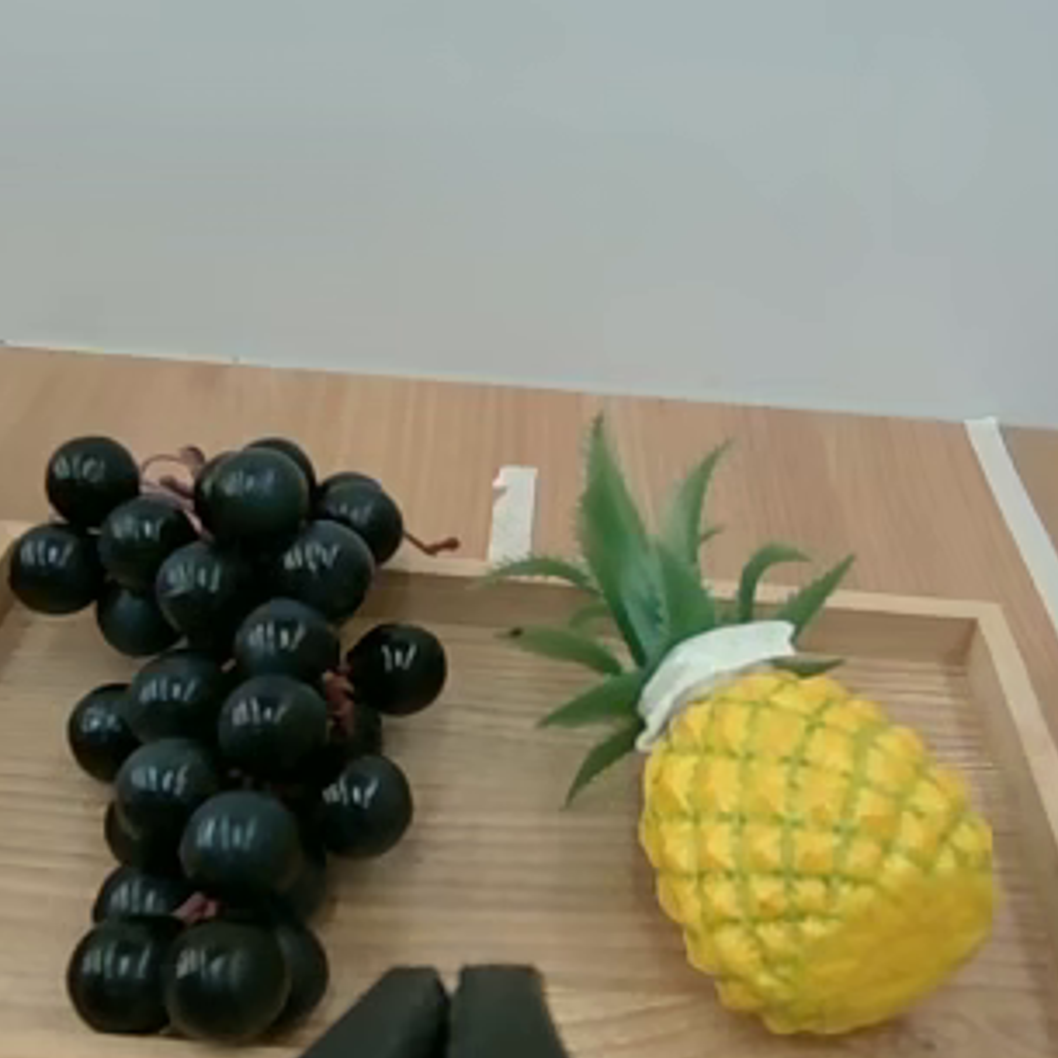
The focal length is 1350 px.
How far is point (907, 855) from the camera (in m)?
0.224
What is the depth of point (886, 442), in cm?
46.9
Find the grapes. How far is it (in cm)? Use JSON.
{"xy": [227, 730], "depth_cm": 24.9}
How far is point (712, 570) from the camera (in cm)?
39.4
